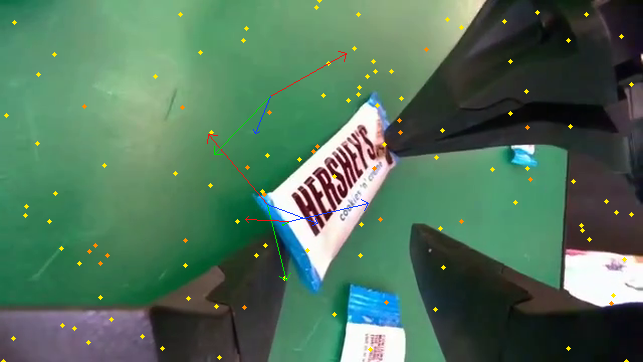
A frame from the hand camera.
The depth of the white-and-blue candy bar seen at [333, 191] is 4.3 inches.
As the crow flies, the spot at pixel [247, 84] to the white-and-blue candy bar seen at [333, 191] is 1.7 inches.
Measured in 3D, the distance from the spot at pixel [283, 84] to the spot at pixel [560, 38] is 3.2 inches.
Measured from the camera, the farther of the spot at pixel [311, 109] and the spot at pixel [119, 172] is the spot at pixel [311, 109].
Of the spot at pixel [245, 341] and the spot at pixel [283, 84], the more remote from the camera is the spot at pixel [283, 84].
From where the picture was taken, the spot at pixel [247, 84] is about 4.0 inches away.
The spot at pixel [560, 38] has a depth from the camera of 3.5 inches.
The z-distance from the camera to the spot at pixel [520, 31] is 3.9 inches.
